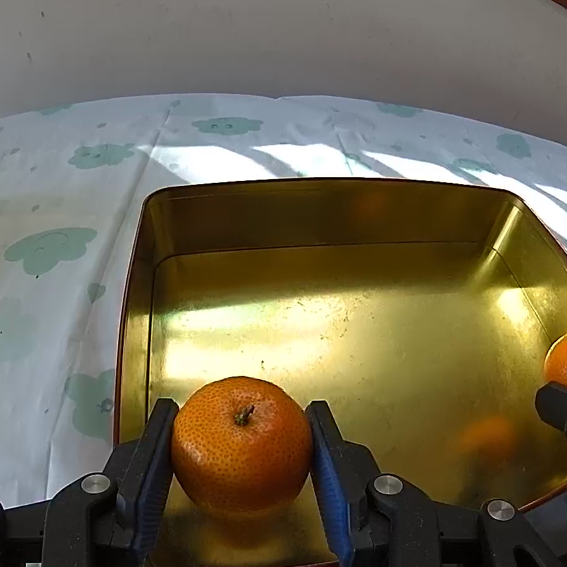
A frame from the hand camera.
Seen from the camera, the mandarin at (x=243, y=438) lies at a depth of 0.09 m.
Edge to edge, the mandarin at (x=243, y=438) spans 0.04 m.
